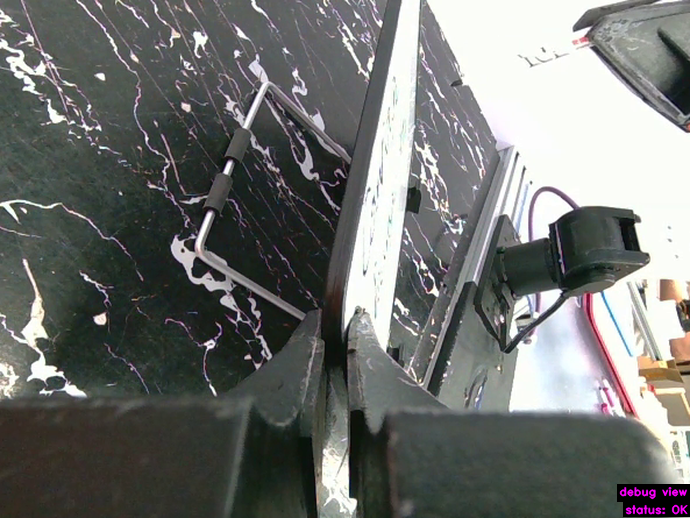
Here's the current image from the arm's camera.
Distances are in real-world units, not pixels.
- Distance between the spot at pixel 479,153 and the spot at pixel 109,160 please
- ~53.7 cm
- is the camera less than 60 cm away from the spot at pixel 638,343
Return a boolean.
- False
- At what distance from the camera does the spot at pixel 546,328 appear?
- ~66.2 cm
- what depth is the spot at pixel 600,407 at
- ~77.1 cm
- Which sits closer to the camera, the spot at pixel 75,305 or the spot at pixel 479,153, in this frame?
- The spot at pixel 75,305
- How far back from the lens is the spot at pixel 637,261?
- ~45.7 cm
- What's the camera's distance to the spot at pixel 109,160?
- ~22.4 cm
